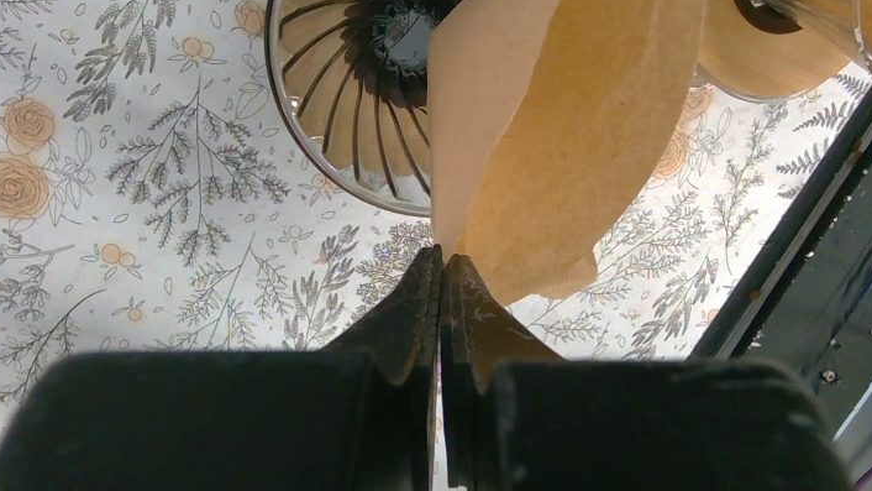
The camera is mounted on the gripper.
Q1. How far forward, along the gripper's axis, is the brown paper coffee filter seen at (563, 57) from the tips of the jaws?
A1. Approx. 3.2 cm

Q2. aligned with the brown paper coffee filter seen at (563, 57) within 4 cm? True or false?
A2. False

